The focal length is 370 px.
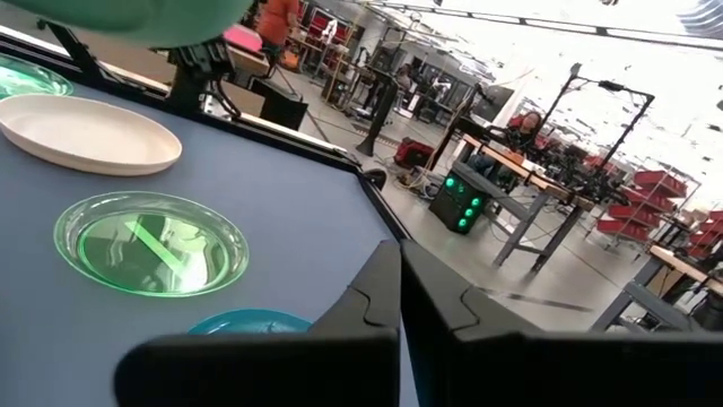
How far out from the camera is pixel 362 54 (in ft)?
16.453

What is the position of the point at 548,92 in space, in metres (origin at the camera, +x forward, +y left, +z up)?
(3.912, -2.034, 1.203)

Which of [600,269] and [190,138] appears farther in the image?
[600,269]

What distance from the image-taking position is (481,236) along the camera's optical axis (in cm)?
385.0

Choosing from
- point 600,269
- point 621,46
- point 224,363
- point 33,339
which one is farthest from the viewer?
point 600,269

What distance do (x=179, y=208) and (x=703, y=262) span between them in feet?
10.335

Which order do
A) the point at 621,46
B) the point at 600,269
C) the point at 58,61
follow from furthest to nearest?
the point at 600,269 > the point at 621,46 > the point at 58,61

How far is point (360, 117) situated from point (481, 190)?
2248mm

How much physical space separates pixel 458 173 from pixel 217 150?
11.592ft

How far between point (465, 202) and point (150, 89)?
333.8cm

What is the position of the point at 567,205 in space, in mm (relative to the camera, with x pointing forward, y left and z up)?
(3338, -1909, -8)

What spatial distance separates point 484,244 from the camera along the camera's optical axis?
11.951 ft

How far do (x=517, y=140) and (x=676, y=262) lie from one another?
1624 millimetres

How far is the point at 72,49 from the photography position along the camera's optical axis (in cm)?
58.8

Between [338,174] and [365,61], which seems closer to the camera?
[338,174]

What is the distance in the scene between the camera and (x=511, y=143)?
353.5 centimetres

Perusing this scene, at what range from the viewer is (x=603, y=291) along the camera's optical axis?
4004 millimetres

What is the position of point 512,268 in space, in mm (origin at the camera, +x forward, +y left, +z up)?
(3359, -1408, -589)

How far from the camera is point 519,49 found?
14.585 feet

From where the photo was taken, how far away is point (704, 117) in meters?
3.498

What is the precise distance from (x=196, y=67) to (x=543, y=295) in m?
3.254

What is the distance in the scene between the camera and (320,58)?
507.7cm

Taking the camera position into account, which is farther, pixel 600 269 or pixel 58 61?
pixel 600 269
